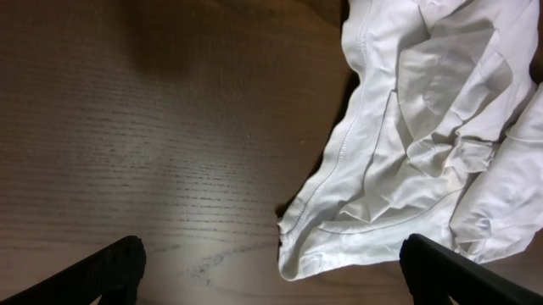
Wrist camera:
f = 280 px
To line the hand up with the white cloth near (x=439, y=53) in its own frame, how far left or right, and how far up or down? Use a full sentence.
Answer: To line the gripper up with the white cloth near (x=439, y=53) in its own frame, it should move 11.5 cm to the right and 5.1 cm up.
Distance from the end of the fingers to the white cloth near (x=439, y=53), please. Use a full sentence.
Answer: The distance separating the white cloth near (x=439, y=53) from the fingertips is 18.0 cm.
